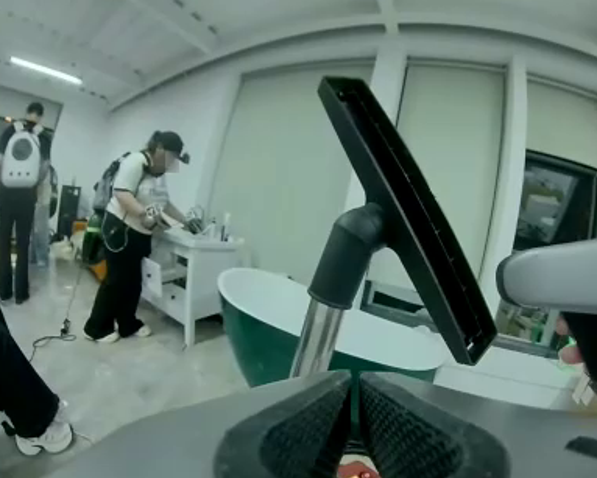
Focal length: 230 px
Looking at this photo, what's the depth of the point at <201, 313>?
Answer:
173 cm
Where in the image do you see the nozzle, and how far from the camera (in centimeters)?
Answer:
<406, 220>, 15 cm
